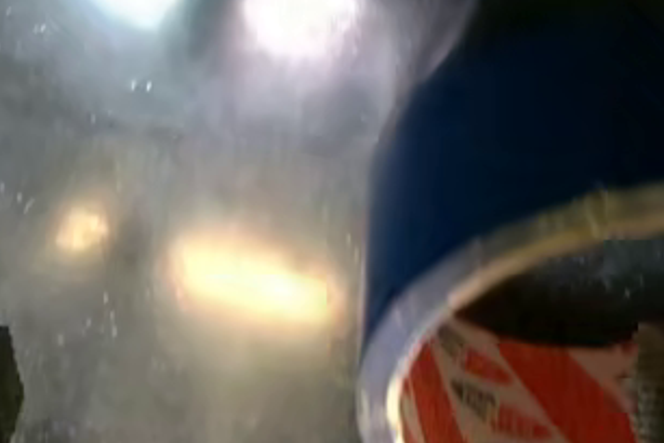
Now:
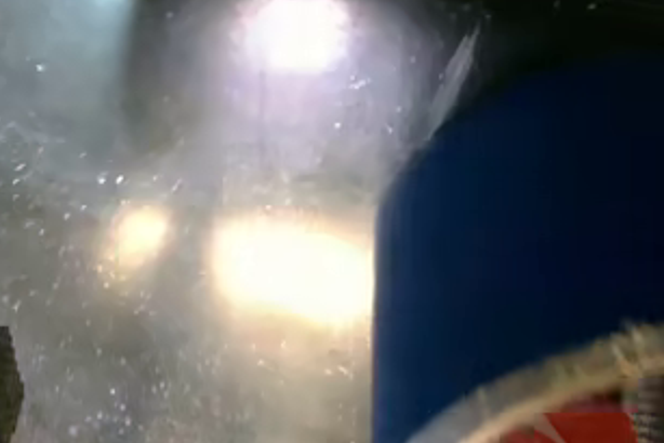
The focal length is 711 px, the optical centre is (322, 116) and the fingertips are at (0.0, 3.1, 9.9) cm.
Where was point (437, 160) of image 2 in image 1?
[438, 91]
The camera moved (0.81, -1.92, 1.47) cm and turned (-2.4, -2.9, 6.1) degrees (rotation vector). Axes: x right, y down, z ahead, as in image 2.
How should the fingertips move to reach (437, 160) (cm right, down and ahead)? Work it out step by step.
In image 1: (438, 91)
Lens distortion: small
With the camera's turn undone = (438, 91) rotated by (2.4, 2.9, -6.1) degrees = (471, 47)
Parallax in y = 47 - 160 = -113 px
Pixels from centre = 47 - 116 = -69 px
Depth = (focal length * move down - pixels from centre * move ahead) / parallax = (711 * (-1.92) - (-69) * 1.47) / (-113) = (-1365.12 - (-101.43)) / (-113) = -1263.69 / (-113) = 11.2 cm
Right of the camera = (x - centre x) * depth / focal length = (437 - 322) * 11.2 / 711 = 1.8 cm
Down from the camera = (y - centre y) * depth / focal length = (160 - 116) * 11.2 / 711 = 0.7 cm
From the fingertips = (right, down, depth) - fingertips = (1.8, 0.7, 11.2) - (0.0, 3.1, 9.9) = (1.8, -2.4, 1.3) cm
Between the fingers? no
